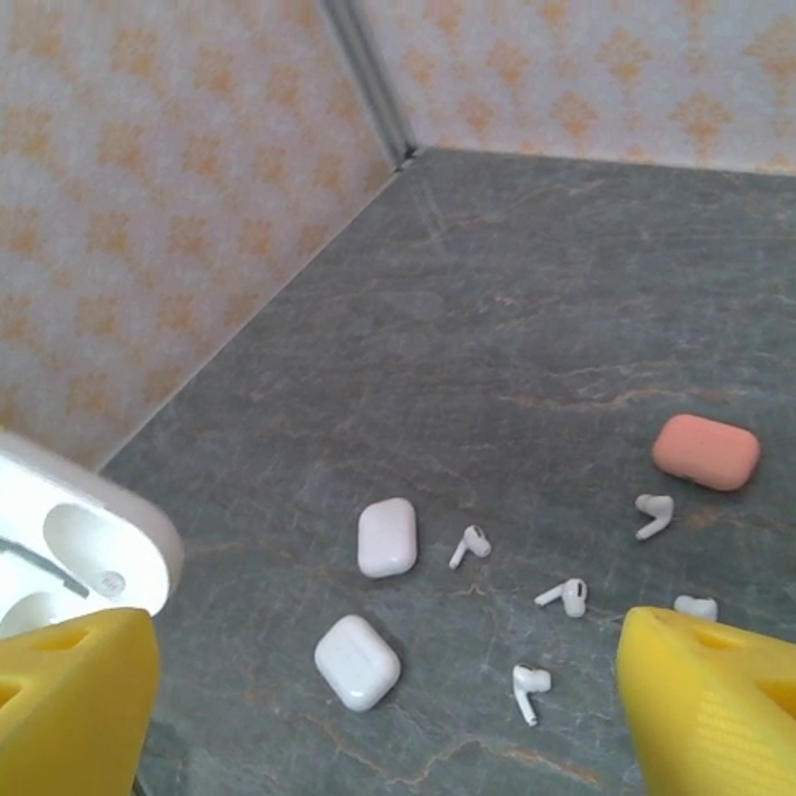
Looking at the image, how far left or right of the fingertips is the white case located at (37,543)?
left 0.068 m
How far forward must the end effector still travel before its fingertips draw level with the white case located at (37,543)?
0.031 m
